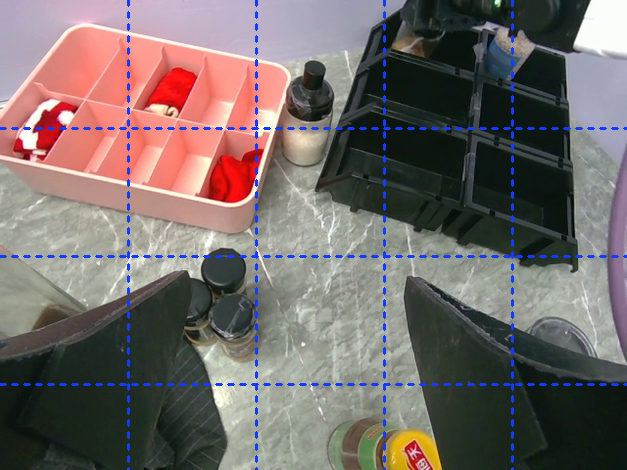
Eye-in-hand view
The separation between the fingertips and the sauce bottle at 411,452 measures 14.4 cm.
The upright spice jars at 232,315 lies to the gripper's left.
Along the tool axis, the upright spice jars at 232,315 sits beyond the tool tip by 7.6 cm.
